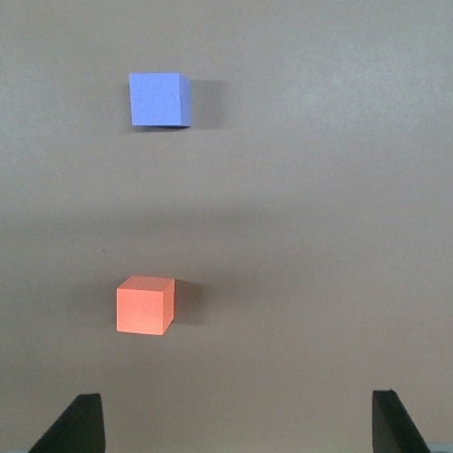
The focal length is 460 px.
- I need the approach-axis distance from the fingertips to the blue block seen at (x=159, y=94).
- about 15 inches
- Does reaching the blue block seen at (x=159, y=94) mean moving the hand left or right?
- left
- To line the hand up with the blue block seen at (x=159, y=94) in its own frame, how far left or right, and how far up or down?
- left: 4 inches, then up: 7 inches
